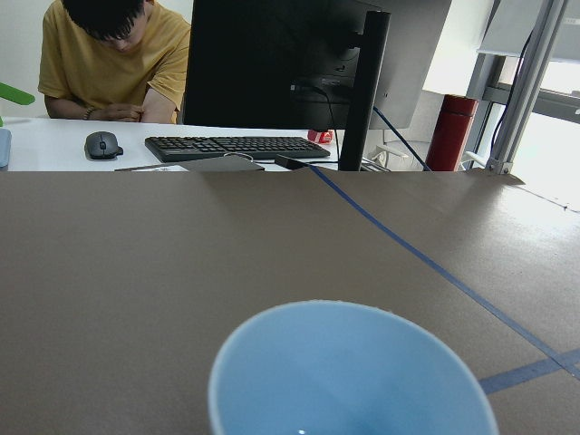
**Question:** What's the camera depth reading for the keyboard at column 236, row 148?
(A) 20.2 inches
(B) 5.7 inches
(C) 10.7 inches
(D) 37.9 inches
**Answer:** D

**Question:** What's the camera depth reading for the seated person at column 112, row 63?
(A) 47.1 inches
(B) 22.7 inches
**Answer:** A

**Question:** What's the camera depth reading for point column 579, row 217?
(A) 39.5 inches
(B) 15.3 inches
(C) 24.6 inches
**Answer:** C

